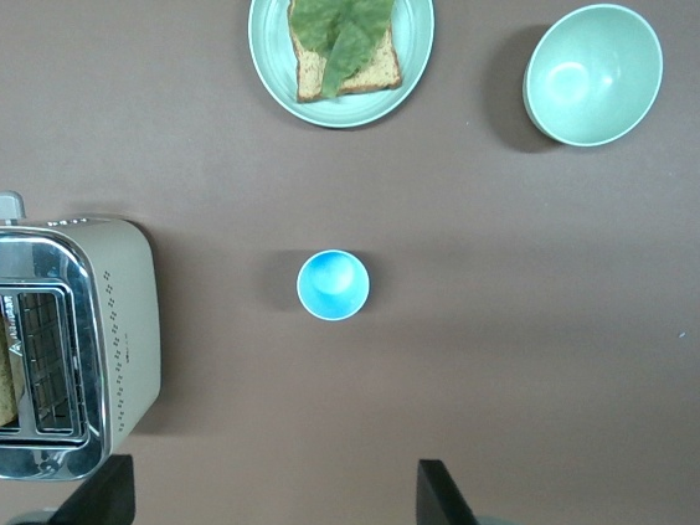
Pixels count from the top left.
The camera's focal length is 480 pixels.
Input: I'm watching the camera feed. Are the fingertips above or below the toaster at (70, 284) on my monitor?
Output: Below.
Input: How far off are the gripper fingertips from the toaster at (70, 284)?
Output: 342 millimeters.
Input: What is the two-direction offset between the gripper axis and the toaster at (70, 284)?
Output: 202 millimeters left, 55 millimeters up.
